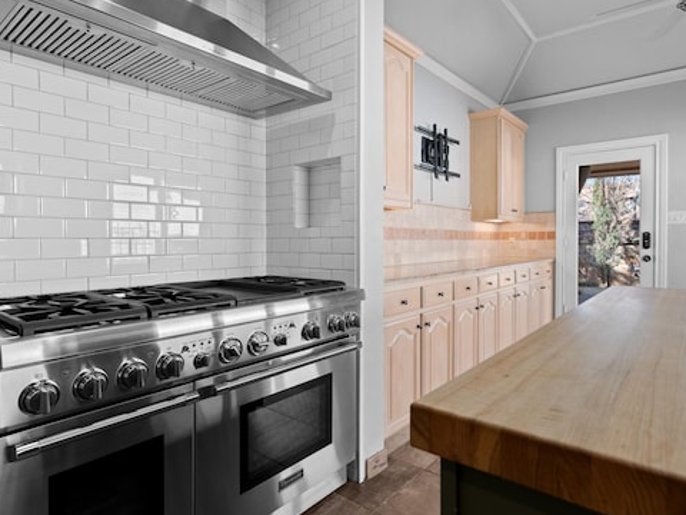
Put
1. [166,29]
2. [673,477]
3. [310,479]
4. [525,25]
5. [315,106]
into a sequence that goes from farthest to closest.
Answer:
[525,25]
[315,106]
[310,479]
[166,29]
[673,477]

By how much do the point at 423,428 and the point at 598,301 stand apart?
3.66ft

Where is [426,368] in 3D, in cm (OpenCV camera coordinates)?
(50, 65, 269)

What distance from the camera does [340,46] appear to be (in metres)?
2.18

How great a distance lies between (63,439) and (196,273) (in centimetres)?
112

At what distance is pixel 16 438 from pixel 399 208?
89.3 inches

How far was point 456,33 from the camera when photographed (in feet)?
12.0

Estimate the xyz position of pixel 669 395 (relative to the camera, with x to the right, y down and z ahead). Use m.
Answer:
(0.43, 0.18, 0.58)

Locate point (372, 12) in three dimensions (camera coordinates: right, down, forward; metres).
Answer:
(0.14, -1.17, 2.17)

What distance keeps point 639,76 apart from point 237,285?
440cm

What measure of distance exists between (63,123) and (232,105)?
0.76 meters

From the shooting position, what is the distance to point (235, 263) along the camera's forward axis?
7.99ft

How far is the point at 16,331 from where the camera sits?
1.19 meters

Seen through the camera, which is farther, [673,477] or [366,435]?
[366,435]

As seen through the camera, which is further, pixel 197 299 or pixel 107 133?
pixel 107 133

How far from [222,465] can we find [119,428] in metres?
0.40

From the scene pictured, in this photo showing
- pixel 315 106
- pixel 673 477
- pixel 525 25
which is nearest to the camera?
pixel 673 477

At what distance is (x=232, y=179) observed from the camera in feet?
7.91

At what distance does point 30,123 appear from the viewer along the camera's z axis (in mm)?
1742

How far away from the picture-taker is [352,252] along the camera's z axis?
216 cm

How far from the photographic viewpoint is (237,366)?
1.61m

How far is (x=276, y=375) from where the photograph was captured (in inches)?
68.0

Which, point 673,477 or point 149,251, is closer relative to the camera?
point 673,477
